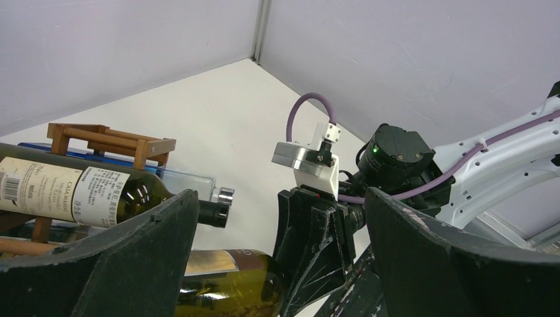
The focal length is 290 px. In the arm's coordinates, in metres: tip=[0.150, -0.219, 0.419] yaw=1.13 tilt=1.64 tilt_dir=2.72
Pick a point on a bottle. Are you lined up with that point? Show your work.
Bottle: pixel (61, 187)
Going straight down, the gripper lands at: (249, 282)
Offset right in the picture ≈ -0.201 m
Offset up in the picture ≈ 0.092 m
Picture right, in the arm's axes = (cos(yaw), sin(yaw)) = (cos(1.13), sin(1.13)) = (0.427, 0.904)
Picture up, in the arm's axes = (-sin(yaw), cos(yaw)) = (-0.904, 0.427)
Move = offset right × picture right + offset up × picture up = -0.201 × (0.427, 0.904) + 0.092 × (-0.904, 0.427) = (-0.169, -0.142) m
Goal = tip + move = (0.150, -0.219) + (-0.169, -0.142) = (-0.019, -0.361) m
Length of the move = √((-0.169)² + (-0.142)²) = 0.221 m
Lined up (within 0.02 m)? 0.221 ≥ 0.02, so no
